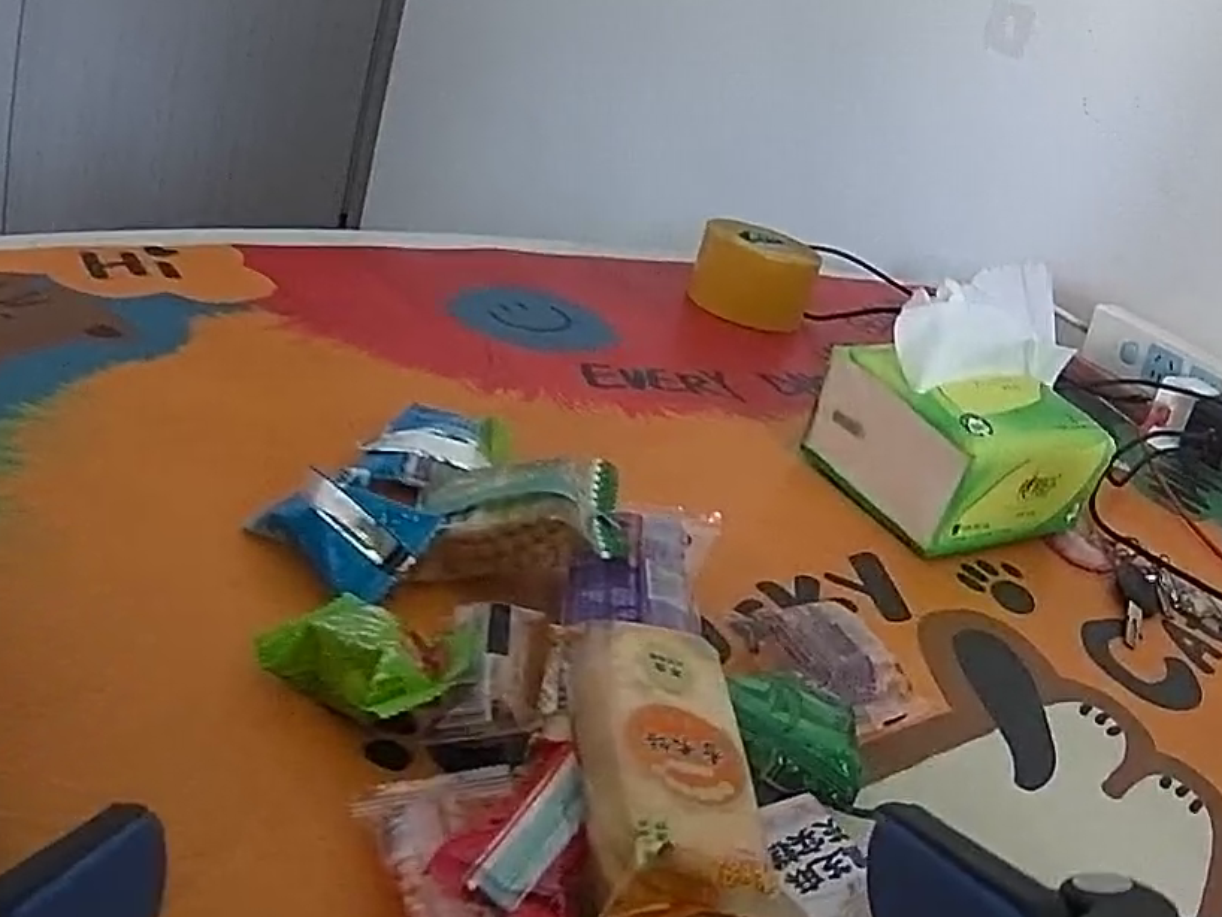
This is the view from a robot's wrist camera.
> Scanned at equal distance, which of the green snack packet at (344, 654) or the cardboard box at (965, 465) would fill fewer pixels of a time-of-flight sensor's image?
The green snack packet.
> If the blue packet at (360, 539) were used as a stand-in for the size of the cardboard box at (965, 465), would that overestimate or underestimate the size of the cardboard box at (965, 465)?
Underestimate.
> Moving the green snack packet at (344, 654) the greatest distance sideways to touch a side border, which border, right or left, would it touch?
Right.
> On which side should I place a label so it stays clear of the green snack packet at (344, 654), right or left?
Right.
